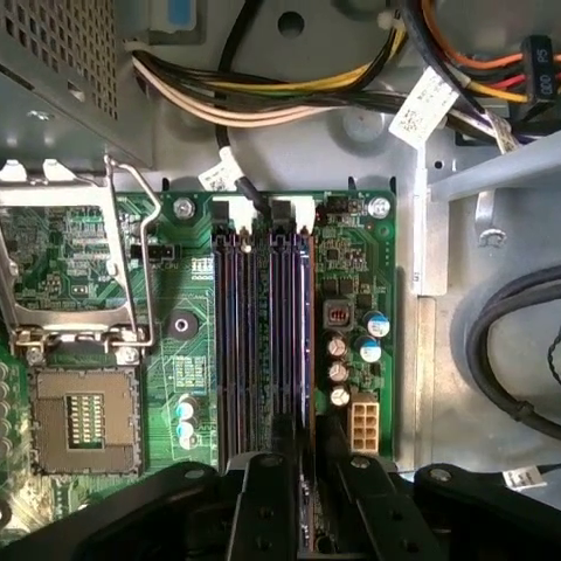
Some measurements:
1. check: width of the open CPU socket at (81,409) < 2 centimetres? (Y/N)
N.
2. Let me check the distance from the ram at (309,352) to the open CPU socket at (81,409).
9.1 centimetres.
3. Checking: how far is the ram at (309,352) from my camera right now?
15.7 centimetres.
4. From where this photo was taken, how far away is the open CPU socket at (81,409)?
17.6 centimetres.
